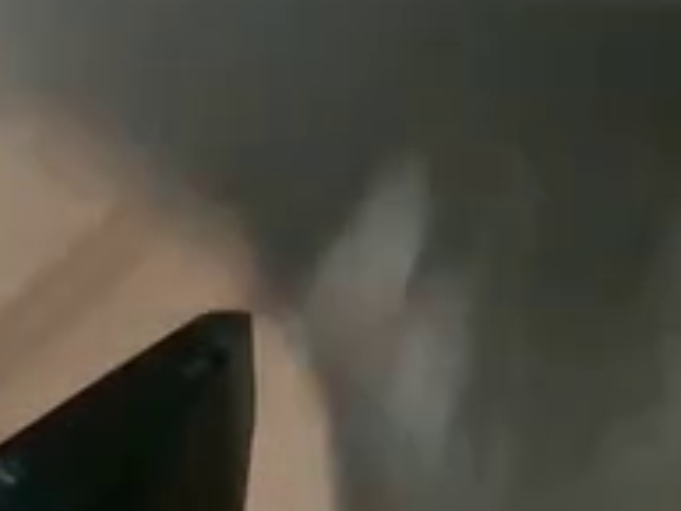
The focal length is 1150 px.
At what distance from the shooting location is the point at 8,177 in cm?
29.5

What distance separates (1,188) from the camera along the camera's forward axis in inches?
11.46

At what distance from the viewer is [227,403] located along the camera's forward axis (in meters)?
0.094

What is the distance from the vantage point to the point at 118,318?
0.255 meters

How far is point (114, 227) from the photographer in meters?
0.282

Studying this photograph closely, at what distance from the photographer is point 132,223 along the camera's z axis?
0.283 meters

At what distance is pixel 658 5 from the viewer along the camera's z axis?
2.31 inches
